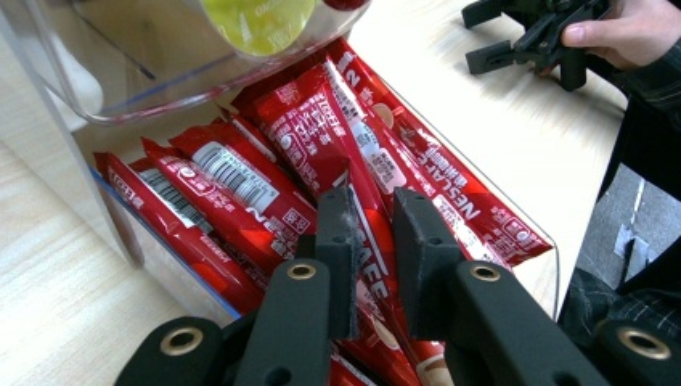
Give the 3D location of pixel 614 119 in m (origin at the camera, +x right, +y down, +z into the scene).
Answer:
(0.295, -0.079, 0.373)

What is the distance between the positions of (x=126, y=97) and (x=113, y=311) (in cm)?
11.0

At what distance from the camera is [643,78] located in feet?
1.068

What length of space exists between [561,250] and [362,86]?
18.9 cm

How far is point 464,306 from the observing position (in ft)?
0.216

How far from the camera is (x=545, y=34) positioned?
0.316 metres

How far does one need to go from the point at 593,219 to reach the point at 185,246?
1.541 meters

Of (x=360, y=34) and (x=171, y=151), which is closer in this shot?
(x=171, y=151)

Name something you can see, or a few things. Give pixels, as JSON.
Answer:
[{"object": "clear tray", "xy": [489, 193]}]

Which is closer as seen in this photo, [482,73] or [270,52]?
[270,52]

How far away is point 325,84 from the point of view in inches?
4.81

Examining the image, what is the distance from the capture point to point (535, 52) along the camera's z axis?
0.310m

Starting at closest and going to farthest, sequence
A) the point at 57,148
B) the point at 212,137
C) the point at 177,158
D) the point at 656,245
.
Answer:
the point at 57,148, the point at 177,158, the point at 212,137, the point at 656,245

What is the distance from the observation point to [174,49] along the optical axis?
0.291 ft

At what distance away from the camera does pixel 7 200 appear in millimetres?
163

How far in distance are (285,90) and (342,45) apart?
44 millimetres

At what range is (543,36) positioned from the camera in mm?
316

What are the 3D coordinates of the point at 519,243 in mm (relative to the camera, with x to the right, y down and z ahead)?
(83, 23, 162)
